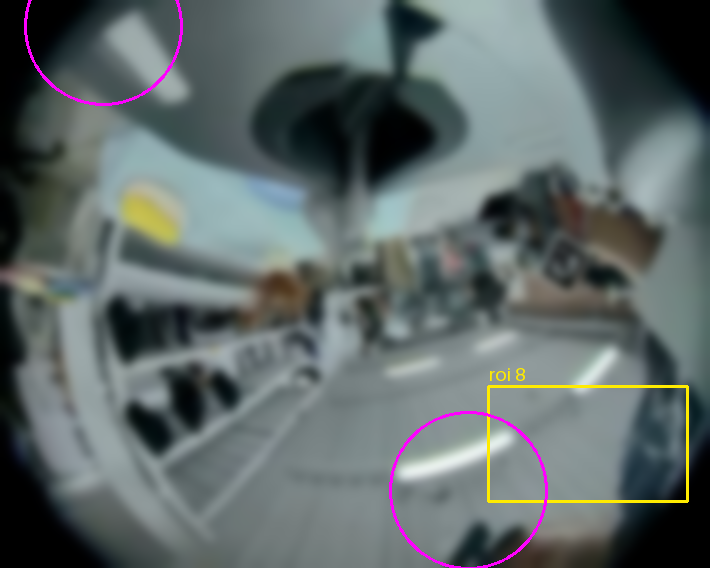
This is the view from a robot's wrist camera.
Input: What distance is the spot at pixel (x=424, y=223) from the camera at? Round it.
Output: 7 ft.
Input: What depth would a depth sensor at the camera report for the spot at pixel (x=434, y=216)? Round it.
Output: 7 ft.
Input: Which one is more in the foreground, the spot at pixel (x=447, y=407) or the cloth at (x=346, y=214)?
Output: The cloth at (x=346, y=214).
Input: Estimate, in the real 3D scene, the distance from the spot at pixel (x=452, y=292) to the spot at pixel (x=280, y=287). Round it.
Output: 19 ft.
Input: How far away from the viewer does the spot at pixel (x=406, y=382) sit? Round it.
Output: 11 ft.
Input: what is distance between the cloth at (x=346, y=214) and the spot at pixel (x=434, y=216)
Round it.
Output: 8 ft.
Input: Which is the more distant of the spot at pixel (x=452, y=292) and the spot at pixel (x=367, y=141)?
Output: The spot at pixel (x=452, y=292).
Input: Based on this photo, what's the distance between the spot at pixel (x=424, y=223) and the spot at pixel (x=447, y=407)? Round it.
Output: 10 ft.
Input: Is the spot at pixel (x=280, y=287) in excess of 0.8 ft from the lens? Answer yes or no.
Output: Yes.
